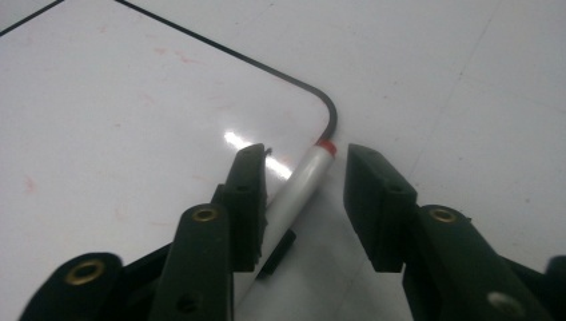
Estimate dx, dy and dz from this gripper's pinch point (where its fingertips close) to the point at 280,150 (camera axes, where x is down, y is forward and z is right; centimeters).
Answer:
(-1.1, 1.3, -0.9)

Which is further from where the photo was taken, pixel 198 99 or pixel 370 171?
pixel 198 99

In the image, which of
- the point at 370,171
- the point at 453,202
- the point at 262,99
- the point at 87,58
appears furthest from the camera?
the point at 87,58

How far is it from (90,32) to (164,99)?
80 millimetres

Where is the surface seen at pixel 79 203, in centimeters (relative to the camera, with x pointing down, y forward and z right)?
(1.8, 11.6, -8.2)

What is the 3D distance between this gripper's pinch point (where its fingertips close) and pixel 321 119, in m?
0.034

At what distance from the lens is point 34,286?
0.101 m

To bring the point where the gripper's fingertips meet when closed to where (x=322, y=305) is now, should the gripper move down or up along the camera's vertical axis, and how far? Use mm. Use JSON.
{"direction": "down", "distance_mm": 43}

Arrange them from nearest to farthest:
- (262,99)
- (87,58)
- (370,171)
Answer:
(370,171), (262,99), (87,58)

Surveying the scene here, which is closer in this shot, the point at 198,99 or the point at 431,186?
the point at 431,186

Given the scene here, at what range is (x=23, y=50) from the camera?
0.546ft

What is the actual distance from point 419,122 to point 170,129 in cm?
11.6

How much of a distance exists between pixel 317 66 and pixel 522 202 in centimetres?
11.0

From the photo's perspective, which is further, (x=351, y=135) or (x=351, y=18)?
(x=351, y=18)

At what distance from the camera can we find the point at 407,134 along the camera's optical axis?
0.131m

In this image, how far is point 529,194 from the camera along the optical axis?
115 mm

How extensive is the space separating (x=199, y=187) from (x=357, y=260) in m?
0.067

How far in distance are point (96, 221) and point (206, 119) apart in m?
0.061

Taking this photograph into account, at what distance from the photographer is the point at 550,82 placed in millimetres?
144

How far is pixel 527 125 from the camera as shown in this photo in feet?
0.431

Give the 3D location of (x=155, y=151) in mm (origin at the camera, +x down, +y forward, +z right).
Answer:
(-4, 127, -56)

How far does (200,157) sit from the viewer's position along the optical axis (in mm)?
125

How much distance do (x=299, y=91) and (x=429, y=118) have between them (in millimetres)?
62

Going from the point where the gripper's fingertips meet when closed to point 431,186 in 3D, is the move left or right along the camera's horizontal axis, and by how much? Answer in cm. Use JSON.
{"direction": "right", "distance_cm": 5.2}

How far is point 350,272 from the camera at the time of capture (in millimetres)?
103

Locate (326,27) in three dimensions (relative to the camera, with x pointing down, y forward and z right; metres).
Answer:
(-0.079, 0.171, 0.026)

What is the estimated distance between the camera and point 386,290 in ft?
0.326
